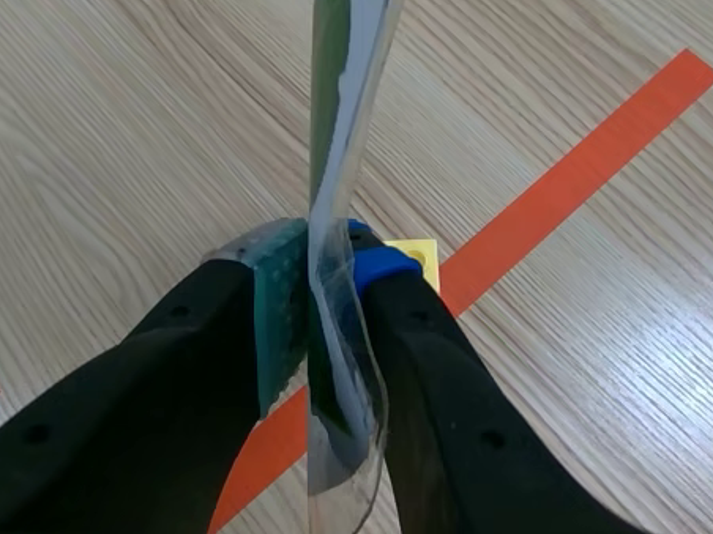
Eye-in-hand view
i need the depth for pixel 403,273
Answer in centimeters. 10.8 centimeters
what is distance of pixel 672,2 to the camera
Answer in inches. 10.9 inches
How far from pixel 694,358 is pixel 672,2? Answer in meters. 0.167 meters
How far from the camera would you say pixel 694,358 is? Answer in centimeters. 23.5 centimeters
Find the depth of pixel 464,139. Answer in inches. 10.7 inches
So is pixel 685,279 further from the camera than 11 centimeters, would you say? yes
